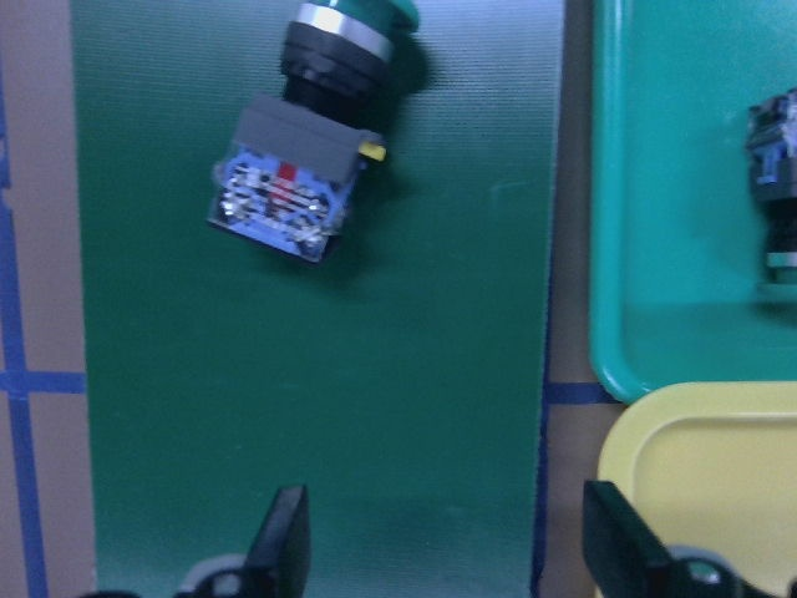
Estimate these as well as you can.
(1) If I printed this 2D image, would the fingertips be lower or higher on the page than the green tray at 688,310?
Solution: lower
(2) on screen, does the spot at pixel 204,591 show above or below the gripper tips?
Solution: below
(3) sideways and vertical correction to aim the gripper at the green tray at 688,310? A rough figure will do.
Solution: 11 centimetres right and 5 centimetres up
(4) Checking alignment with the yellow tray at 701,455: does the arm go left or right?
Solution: right
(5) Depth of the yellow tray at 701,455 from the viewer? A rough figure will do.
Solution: about 26 centimetres
